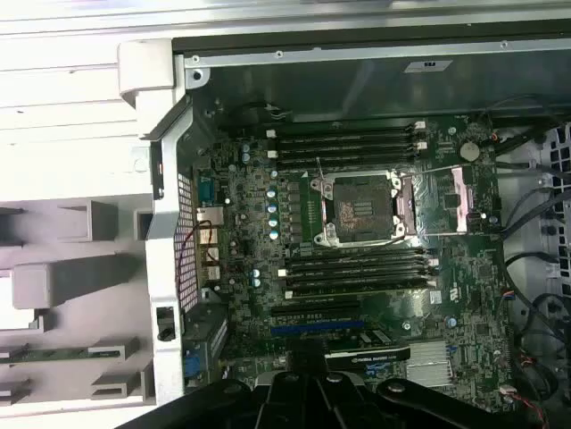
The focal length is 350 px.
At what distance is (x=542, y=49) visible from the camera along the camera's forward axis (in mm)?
217

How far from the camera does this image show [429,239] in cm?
36.0

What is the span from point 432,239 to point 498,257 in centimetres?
7.1

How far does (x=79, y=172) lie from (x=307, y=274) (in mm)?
263

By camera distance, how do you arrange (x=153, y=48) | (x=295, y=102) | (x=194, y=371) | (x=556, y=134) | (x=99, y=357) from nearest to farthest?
(x=153, y=48) → (x=194, y=371) → (x=295, y=102) → (x=99, y=357) → (x=556, y=134)

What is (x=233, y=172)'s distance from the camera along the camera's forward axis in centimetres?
35.8

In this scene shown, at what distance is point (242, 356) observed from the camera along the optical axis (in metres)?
0.318

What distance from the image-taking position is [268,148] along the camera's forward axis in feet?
1.129

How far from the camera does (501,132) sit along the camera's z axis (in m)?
0.381

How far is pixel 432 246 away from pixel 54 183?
40.1 centimetres

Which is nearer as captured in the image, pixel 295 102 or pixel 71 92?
pixel 295 102

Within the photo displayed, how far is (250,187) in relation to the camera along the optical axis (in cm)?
35.8

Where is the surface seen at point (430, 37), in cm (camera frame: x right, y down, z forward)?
(8.8, -11.0, 21.3)

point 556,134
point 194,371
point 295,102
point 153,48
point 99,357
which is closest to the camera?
point 153,48

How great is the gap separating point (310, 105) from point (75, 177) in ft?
0.850

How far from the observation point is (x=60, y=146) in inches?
14.72

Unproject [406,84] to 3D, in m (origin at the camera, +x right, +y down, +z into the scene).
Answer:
(0.097, -0.108, 0.282)

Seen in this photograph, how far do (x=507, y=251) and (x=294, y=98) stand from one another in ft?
0.911

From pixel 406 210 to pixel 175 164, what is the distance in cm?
23.2

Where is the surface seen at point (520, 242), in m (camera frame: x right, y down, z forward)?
(0.252, 0.025, 0.374)

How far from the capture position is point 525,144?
0.382 m

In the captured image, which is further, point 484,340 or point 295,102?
point 484,340

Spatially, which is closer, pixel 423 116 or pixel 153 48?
pixel 153 48
